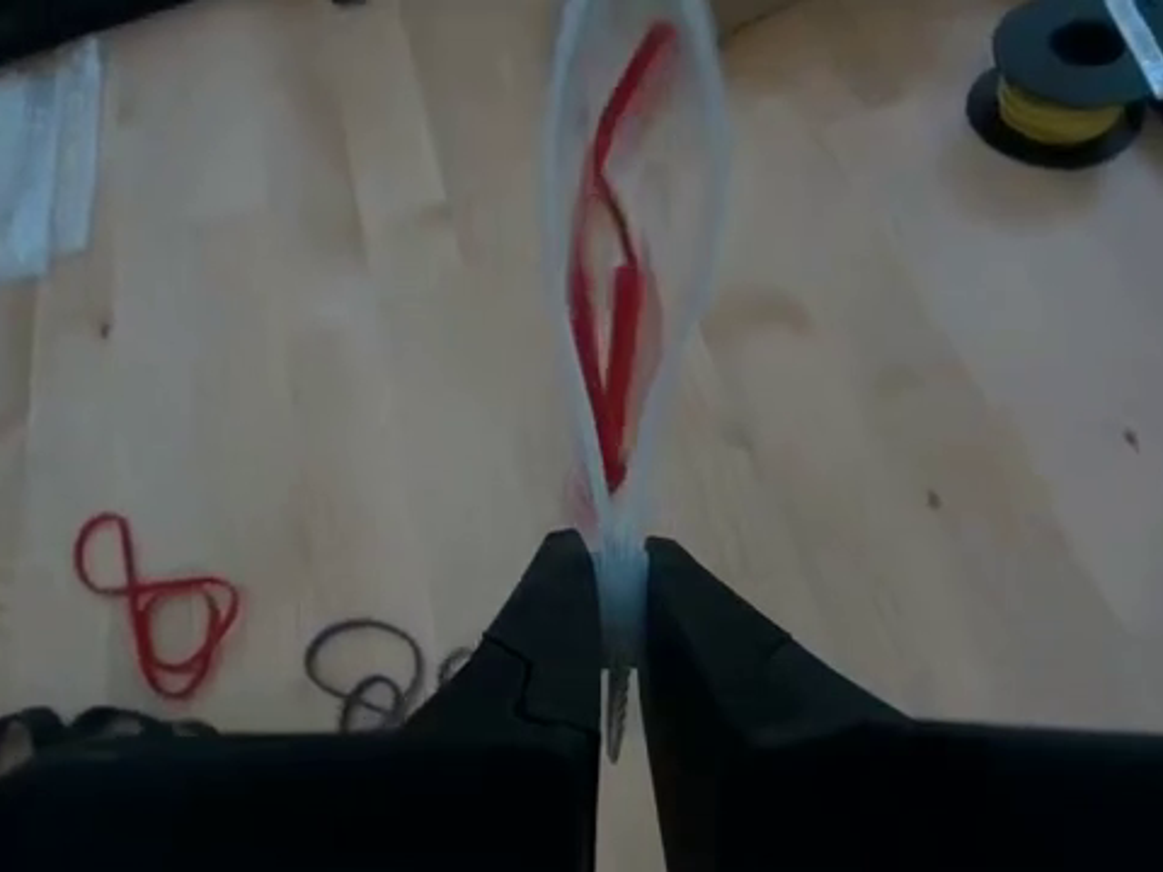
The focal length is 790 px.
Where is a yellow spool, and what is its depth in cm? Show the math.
Pixel: (1057, 124)
Endpoints: (999, 105), (1107, 131)
Span in pixels = sqrt((1107 - 999)^2 + (131 - 105)^2) = 111 px
True span ≈ 4.2 cm
Distance from the camera = focal length * true span / span in pixels = 790 * 4.2 / 111 = 29.9 cm
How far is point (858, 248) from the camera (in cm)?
32.5
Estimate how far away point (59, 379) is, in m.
0.37
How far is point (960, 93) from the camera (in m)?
0.35
